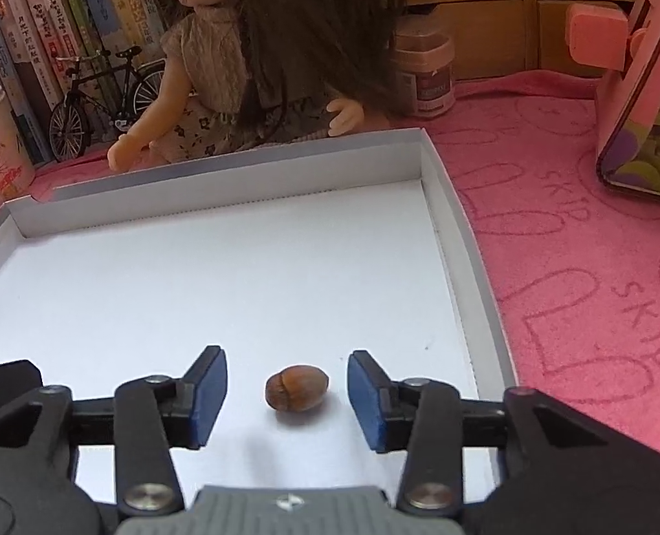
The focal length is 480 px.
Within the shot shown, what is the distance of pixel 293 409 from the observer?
0.18m

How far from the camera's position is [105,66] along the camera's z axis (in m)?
0.40

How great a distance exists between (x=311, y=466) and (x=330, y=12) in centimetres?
24.2

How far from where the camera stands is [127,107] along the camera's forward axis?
40.5 cm

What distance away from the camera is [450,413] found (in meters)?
0.08

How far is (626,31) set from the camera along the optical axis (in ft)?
0.73

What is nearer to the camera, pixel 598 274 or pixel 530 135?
pixel 598 274

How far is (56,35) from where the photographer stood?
377 mm

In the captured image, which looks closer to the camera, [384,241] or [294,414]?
[294,414]

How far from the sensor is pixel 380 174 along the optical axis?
0.928ft

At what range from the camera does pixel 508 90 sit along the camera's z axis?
0.37 meters

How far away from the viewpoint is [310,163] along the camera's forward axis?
0.918 ft

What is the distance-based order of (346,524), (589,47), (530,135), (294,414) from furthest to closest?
(530,135) > (589,47) > (294,414) > (346,524)

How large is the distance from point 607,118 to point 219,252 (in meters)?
0.24

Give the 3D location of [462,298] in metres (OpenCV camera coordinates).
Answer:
(0.056, 0.013, 0.197)

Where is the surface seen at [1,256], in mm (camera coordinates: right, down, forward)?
(-234, -5, 288)

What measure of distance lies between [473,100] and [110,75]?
0.33m

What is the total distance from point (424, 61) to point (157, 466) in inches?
12.88

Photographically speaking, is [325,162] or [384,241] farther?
[325,162]

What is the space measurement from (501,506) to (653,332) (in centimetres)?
17.3

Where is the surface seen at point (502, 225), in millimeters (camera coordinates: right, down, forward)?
(93, -22, 248)

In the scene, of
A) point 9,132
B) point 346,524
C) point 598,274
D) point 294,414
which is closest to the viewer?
point 346,524

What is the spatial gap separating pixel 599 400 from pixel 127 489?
0.559 feet
